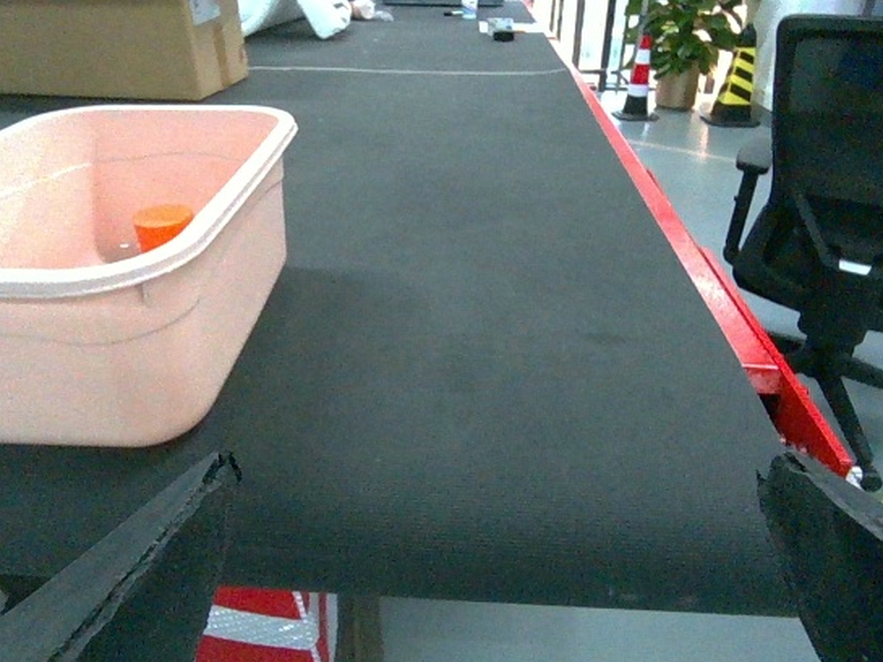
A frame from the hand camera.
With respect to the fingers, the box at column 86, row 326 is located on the left.
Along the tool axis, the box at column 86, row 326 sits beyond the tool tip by 22.0 cm.
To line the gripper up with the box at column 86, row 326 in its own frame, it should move 19.7 cm left and 10.4 cm down.
